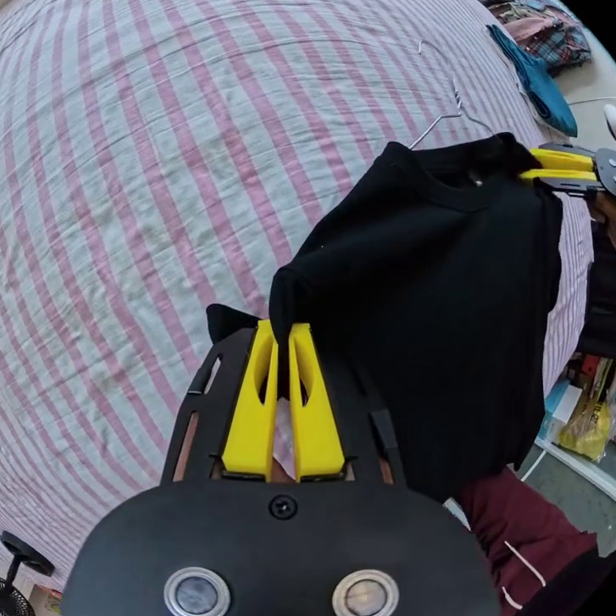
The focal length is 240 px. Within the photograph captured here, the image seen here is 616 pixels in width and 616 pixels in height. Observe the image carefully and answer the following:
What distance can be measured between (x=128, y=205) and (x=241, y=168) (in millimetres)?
112

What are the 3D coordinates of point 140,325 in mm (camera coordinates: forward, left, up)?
(189, 158, -15)

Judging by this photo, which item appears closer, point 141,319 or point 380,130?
point 141,319

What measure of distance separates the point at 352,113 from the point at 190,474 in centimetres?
31.6

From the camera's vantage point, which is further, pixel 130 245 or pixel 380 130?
pixel 380 130

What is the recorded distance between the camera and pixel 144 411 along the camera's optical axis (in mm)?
198

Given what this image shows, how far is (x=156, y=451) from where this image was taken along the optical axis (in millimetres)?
206

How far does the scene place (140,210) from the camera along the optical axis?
17.5cm

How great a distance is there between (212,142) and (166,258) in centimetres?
11.8

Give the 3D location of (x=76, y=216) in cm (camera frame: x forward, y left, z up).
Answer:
(15.1, 21.8, 9.5)

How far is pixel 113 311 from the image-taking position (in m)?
0.178

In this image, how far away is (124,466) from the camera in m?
0.193

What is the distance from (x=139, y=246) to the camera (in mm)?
180

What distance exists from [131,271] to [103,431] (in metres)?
0.188

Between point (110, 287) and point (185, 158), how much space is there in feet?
0.464

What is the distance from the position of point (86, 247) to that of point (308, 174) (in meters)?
0.225

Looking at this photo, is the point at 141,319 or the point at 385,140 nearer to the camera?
the point at 141,319

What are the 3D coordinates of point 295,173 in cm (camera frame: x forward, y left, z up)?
(20.7, 0.9, 12.8)

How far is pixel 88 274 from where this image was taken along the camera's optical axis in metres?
0.164

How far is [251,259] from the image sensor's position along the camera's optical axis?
0.211 m

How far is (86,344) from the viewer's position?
6.72 inches
